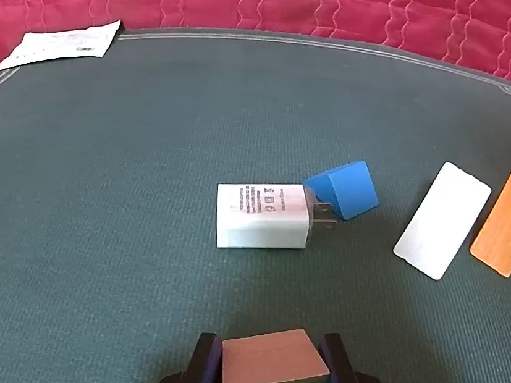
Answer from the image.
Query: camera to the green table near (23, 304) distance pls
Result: Its depth is about 146 millimetres.
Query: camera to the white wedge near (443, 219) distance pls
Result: Its depth is about 184 millimetres.
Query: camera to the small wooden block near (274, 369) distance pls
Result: Its depth is about 102 millimetres.
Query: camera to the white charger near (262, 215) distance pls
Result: Its depth is about 170 millimetres.
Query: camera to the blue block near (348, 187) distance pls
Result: Its depth is about 207 millimetres.
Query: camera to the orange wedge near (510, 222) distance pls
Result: Its depth is about 191 millimetres.
